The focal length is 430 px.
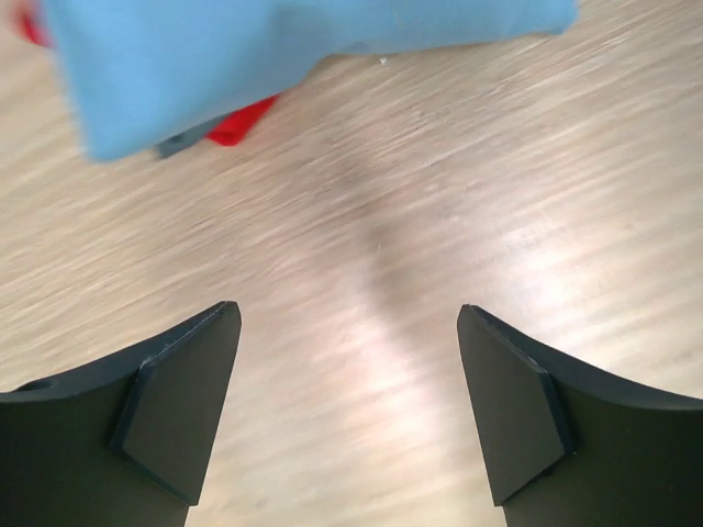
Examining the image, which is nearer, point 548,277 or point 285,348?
point 548,277

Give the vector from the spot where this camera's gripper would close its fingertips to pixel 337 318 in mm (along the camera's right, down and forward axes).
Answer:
(-7, 18, 129)

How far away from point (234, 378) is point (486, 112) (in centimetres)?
23.4

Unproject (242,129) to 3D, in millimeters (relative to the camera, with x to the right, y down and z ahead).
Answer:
(-68, -82, 262)

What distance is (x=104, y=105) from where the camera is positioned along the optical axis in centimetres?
19.7

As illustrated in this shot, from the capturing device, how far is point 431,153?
25.8cm

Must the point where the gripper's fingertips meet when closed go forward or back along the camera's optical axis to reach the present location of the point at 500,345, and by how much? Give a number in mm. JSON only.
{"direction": "back", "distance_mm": 40}

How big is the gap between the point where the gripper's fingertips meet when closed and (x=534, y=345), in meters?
0.07

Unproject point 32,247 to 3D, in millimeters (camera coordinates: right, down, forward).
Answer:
(-224, -11, 298)

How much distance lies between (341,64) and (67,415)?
0.801 feet

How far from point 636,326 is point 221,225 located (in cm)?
26.6

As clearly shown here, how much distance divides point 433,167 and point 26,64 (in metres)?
0.27

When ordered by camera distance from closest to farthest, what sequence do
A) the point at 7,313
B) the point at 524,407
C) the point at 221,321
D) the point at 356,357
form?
the point at 524,407 < the point at 221,321 < the point at 356,357 < the point at 7,313

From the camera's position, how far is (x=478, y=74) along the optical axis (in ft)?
0.82

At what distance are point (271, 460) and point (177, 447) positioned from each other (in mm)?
218

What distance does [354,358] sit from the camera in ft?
0.92

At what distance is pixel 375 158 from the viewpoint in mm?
263

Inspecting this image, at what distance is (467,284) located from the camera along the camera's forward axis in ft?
0.87

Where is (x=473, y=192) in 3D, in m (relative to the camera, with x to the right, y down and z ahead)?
(0.073, -0.042, 0.259)

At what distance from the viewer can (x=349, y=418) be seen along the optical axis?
28.7cm

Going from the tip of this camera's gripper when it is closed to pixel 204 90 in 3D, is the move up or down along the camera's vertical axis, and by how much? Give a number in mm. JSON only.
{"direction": "up", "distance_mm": 97}

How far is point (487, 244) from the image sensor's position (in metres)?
0.26

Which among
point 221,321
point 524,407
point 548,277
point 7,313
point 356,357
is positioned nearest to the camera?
point 524,407

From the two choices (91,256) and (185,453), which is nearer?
(185,453)

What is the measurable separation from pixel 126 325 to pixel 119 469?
0.815 ft

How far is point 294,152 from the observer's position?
0.27 meters
